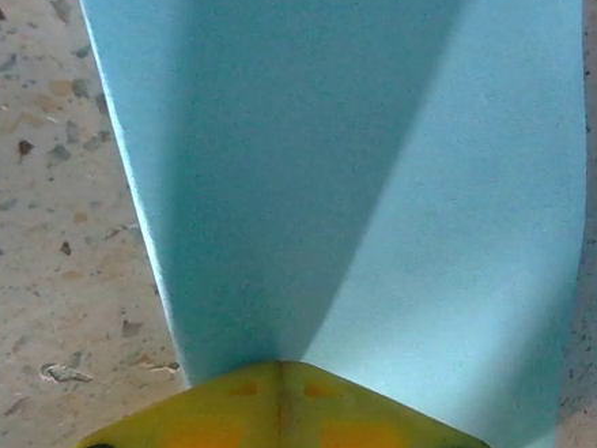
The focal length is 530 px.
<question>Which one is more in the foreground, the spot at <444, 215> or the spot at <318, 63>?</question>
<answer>spot at <318, 63></answer>
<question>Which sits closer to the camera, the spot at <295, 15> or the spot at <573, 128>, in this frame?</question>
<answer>spot at <295, 15></answer>
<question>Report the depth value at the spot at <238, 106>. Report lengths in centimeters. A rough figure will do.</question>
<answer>8</answer>
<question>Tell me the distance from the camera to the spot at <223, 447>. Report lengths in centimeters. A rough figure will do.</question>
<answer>7</answer>
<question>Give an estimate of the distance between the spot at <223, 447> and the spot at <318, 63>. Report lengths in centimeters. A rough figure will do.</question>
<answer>6</answer>
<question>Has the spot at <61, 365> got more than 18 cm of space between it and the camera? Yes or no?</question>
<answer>No</answer>
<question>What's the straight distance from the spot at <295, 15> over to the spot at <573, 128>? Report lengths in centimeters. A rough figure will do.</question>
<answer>8</answer>
